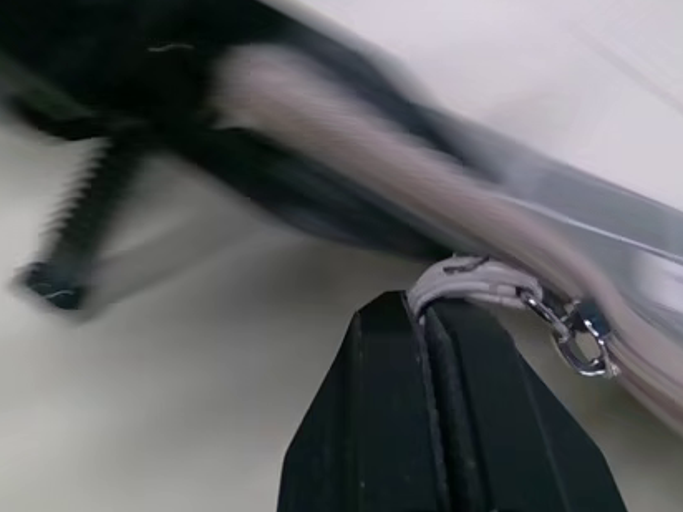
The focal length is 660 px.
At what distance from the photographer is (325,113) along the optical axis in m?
0.089

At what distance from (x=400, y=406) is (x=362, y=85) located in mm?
49

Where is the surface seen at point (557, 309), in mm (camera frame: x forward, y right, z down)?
(87, 29, 7)

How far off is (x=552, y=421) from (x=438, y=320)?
0.76 inches

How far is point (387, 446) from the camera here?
6.1 cm

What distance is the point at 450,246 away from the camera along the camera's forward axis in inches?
3.63

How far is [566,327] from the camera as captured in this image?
0.285ft

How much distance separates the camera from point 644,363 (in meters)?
0.082

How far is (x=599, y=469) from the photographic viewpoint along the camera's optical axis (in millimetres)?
62

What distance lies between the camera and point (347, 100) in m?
0.090

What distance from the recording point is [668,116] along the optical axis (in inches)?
10.08

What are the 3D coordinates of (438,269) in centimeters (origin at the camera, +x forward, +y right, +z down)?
(9.2, 1.4, 0.2)

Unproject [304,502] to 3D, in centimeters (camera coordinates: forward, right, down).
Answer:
(6.0, -0.3, 2.3)

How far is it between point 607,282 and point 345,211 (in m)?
0.042

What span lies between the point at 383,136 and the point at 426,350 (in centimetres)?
3.1

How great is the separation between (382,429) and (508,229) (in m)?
0.036

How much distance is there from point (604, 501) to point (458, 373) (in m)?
0.019

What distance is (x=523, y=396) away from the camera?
0.221 feet
